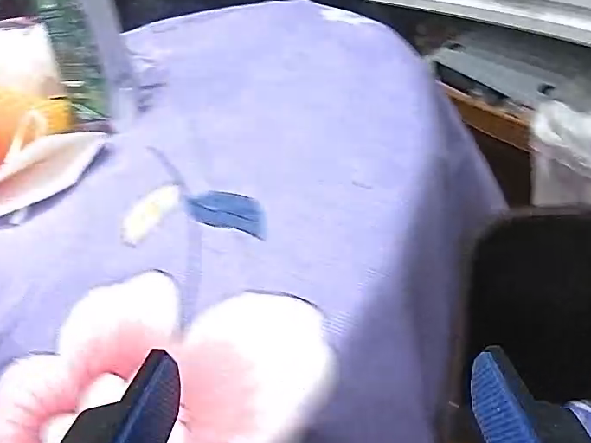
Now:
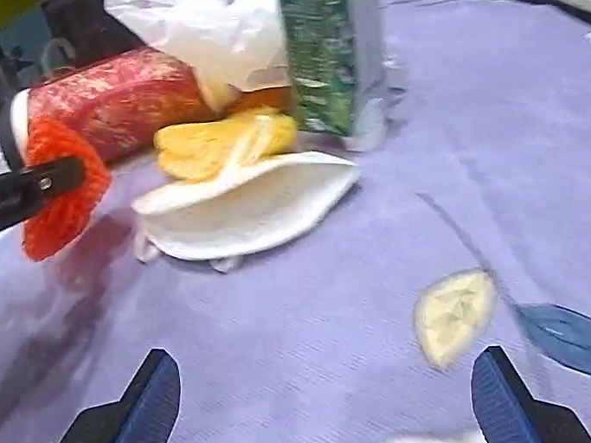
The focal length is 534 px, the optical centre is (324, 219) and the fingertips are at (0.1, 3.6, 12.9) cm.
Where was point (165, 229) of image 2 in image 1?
out of view
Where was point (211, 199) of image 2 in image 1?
[8, 177]
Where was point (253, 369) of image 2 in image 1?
[20, 274]
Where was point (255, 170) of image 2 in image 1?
[29, 151]
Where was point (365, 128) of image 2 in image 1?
[121, 111]
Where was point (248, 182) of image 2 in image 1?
[29, 161]
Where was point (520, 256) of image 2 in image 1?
[205, 169]
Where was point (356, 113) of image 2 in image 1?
[109, 100]
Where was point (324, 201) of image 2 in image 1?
[81, 163]
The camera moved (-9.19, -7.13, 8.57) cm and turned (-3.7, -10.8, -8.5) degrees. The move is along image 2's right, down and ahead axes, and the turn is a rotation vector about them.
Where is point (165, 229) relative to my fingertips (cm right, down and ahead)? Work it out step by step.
Same point in image 1: out of view, so can't triangulate
Depth ≈ 26.6 cm
Right of the camera ≈ -8.2 cm
Down from the camera ≈ 0.5 cm
From the fingertips = (right, down, depth) - fingertips = (-8.2, 0.5, 26.6) - (0.1, 3.6, 12.9) = (-8.3, -3.1, 13.7) cm
Would the fingertips close on that exact spot? no
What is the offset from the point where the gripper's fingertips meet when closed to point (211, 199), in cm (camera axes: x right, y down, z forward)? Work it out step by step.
Same point in image 1: (8, 177)
Lens distortion: too large to triangulate
Depth ≈ 24.9 cm
Right of the camera = (x - centre x) * depth / focal length = (211 - 324) * 24.9 / 534 = -5.3 cm
Down from the camera = (y - centre y) * depth / focal length = (199 - 219) * 24.9 / 534 = -0.9 cm
From the fingertips = (right, down, depth) - fingertips = (-5.3, -0.9, 24.9) - (0.1, 3.6, 12.9) = (-5.4, -4.5, 12.0) cm
Would the fingertips close on that exact spot? no
